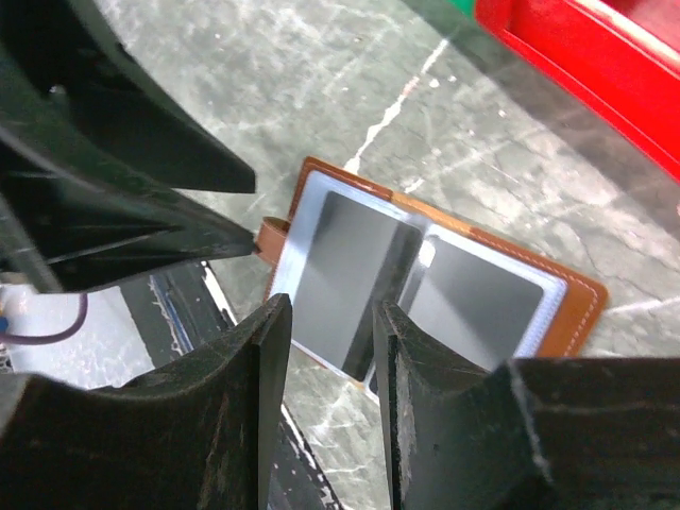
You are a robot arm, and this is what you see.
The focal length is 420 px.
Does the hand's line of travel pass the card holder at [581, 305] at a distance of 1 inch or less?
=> no
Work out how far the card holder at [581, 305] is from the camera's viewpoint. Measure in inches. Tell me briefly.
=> Along the camera's viewing axis, the card holder at [581, 305] is 6.1 inches out.
